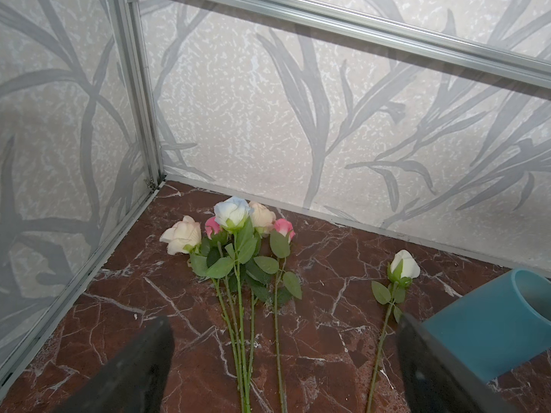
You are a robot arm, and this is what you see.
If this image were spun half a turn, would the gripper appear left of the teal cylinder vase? no
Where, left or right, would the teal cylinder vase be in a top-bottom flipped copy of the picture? right
